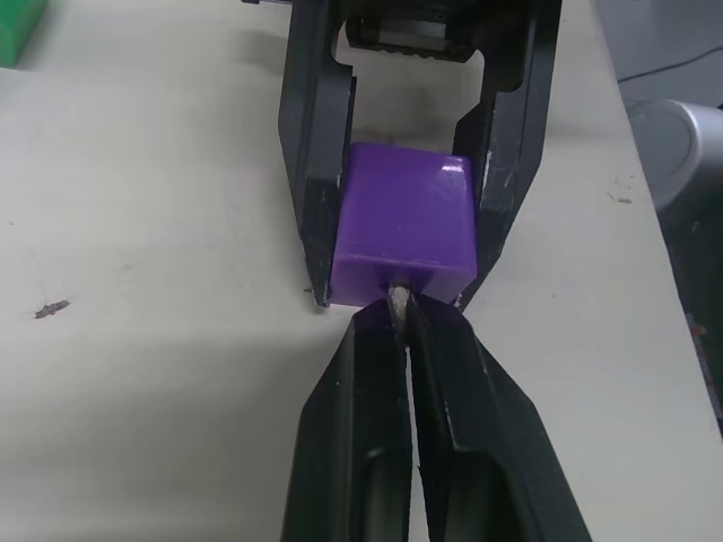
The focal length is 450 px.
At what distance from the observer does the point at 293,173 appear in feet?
0.317

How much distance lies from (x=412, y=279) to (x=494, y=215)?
0.024 meters

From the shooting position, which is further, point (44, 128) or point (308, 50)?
point (44, 128)

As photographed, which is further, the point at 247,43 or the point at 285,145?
the point at 247,43

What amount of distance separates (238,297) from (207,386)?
2.3cm

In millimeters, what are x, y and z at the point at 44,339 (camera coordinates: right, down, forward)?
(-77, 17, 107)

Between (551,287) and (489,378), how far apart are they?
0.217ft

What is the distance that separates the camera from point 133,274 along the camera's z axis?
0.376ft

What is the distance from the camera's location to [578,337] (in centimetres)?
11.9

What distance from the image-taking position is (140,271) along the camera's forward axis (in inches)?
4.53

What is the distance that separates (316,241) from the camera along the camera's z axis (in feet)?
0.320

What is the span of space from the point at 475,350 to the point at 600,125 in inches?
4.60

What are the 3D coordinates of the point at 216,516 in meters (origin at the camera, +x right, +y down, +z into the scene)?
(-0.031, 0.053, 0.094)

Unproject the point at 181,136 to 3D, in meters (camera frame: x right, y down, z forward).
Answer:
(-0.053, -0.040, 0.131)

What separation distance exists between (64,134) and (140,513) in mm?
106

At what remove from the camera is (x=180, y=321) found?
0.111m

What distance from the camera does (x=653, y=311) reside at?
0.125 metres

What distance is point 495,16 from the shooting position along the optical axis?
4.14 inches

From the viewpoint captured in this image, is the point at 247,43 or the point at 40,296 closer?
the point at 40,296

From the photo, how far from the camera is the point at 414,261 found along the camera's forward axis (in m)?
0.090

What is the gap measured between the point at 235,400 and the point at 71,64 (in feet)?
0.391
